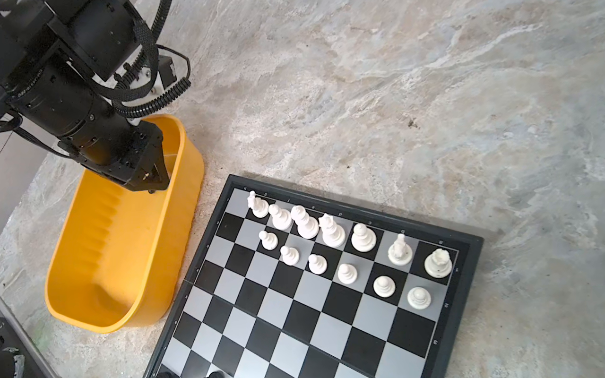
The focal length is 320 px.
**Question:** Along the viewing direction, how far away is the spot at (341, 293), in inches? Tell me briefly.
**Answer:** The estimated depth of the spot at (341, 293) from the camera is 11.0in.

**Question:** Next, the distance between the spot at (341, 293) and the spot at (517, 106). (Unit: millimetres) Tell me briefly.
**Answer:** The segment joining the spot at (341, 293) and the spot at (517, 106) has a length of 221mm.

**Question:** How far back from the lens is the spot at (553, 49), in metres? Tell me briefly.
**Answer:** From where the picture was taken, the spot at (553, 49) is about 0.345m away.

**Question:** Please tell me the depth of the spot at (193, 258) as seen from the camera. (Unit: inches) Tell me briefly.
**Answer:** The distance from the camera to the spot at (193, 258) is 14.3in.

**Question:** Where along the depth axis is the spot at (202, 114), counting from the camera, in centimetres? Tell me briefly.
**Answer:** In this image, the depth of the spot at (202, 114) is roughly 45.6cm.

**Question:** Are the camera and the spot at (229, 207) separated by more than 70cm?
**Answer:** No.

